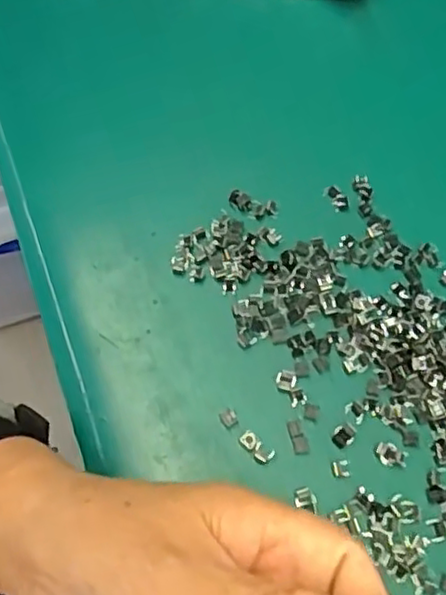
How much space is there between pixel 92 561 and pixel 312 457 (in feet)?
0.366

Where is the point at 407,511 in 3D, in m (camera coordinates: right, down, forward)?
(0.077, 0.088, 0.286)

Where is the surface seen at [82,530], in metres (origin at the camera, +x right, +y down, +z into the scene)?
(-0.048, 0.078, 0.229)

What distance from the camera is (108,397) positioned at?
30.4cm

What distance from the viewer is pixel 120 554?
22.0 centimetres

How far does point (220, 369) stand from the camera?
31.0 cm

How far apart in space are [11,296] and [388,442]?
0.843 meters

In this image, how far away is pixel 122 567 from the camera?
21.8cm

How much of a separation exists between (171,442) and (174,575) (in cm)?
8.7

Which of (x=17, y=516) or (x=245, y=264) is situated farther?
(x=245, y=264)

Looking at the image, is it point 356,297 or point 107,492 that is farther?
point 356,297

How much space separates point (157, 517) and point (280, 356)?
0.109 metres

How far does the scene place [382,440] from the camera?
0.298 meters

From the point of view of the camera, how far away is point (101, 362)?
309 millimetres

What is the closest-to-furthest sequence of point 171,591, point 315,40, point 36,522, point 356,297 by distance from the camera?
point 171,591 < point 36,522 < point 356,297 < point 315,40

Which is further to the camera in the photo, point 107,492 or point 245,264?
point 245,264

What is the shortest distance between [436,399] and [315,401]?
2.11 inches

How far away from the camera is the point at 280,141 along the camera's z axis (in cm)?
48.0

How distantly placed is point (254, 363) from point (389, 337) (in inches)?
2.52

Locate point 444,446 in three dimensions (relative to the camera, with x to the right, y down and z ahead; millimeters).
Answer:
(96, 64, 296)

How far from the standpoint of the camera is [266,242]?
332 mm

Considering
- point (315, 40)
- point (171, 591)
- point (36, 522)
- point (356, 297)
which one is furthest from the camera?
point (315, 40)

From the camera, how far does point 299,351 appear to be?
1.023ft
